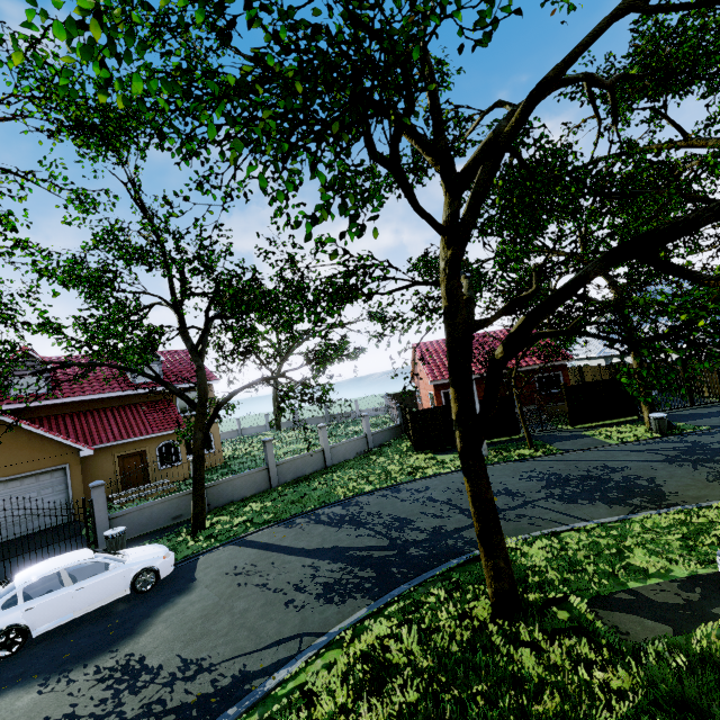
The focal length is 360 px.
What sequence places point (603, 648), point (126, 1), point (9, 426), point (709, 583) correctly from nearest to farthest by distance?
point (126, 1) < point (603, 648) < point (709, 583) < point (9, 426)

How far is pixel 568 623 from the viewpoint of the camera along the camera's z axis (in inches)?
246

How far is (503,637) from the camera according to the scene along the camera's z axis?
618 cm

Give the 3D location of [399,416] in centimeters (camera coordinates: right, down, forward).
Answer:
(295, 420, 2659)

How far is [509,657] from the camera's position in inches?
226

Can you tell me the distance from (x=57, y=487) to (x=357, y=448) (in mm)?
15170

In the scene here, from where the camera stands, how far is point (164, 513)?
1525cm

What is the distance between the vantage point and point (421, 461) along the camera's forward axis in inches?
750

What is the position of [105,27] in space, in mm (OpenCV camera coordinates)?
(-2320, -3026, 3277)

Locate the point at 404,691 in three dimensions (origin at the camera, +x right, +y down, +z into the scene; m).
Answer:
(0.63, 4.71, 5.12)

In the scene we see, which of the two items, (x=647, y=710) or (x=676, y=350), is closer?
(x=647, y=710)

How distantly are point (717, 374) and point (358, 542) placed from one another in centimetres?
2379

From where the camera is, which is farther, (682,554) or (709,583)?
(682,554)

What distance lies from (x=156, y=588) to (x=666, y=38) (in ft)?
66.1

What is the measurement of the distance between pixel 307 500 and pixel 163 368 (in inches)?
693

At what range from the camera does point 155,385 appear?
80.5 feet

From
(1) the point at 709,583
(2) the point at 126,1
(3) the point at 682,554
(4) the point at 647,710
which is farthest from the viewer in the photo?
(3) the point at 682,554

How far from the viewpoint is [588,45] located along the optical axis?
5.45 metres

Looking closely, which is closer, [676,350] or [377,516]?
[676,350]

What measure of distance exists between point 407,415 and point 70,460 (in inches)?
688

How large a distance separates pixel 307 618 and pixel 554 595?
5077 millimetres

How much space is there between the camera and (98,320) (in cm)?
1005

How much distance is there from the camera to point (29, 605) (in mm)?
8422
